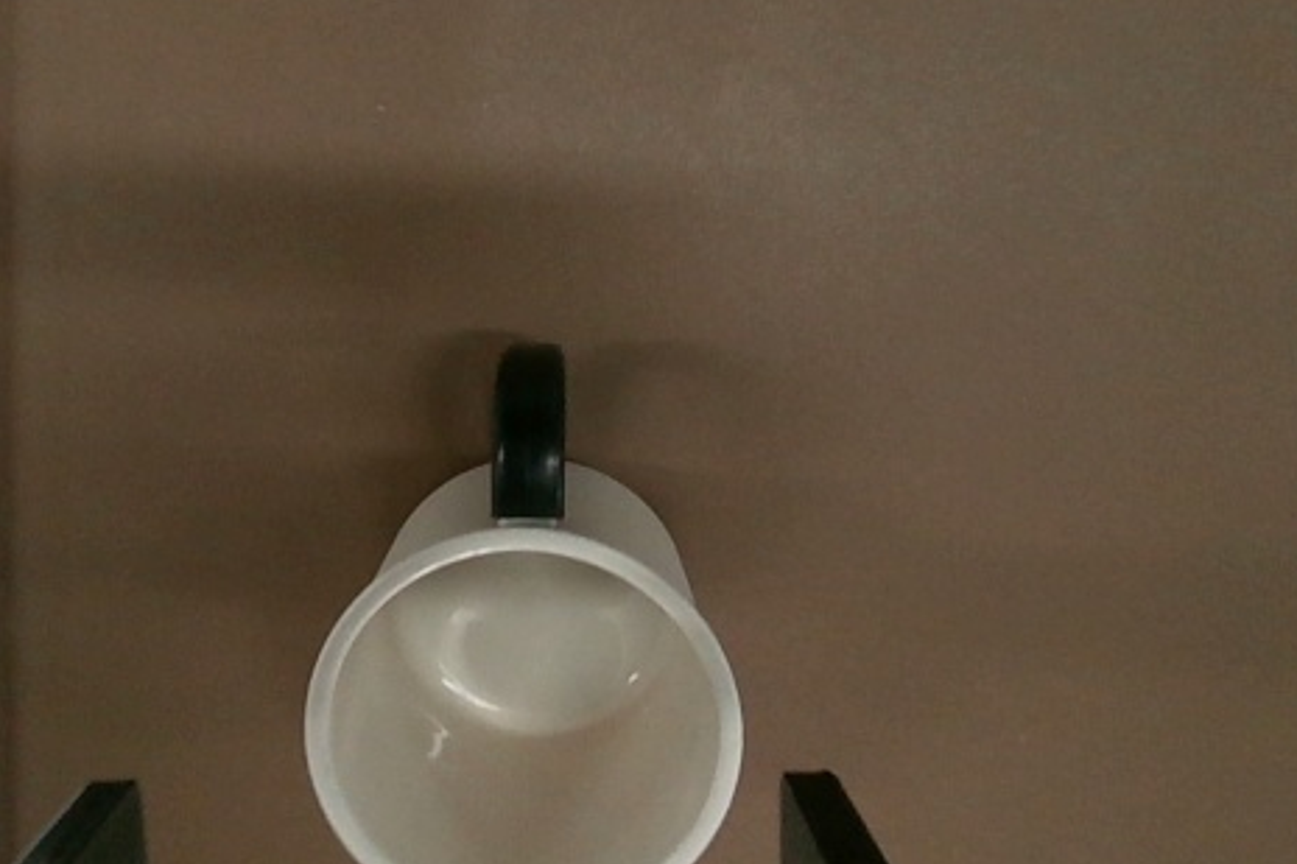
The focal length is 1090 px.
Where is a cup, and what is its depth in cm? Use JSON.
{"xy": [526, 714], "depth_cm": 31.9}
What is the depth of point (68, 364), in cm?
31.1
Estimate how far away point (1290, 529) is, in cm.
30.8
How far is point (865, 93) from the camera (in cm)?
29.0
